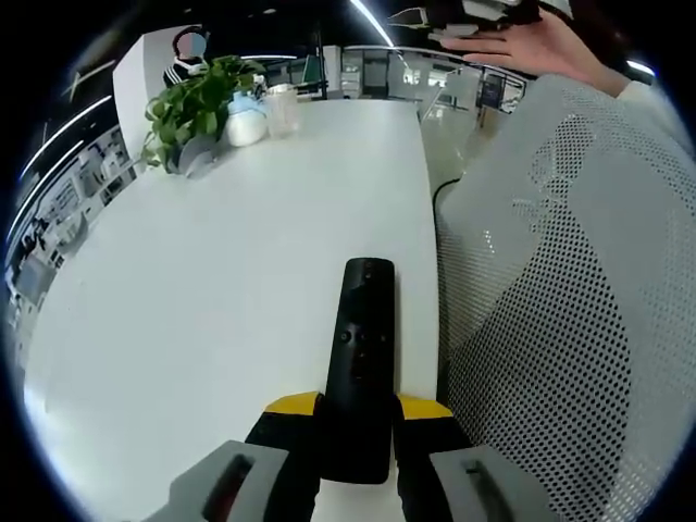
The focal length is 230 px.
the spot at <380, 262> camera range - 15.4 cm
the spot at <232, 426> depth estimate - 11.2 cm
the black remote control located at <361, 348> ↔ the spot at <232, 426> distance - 10.6 cm
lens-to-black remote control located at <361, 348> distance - 12.2 cm
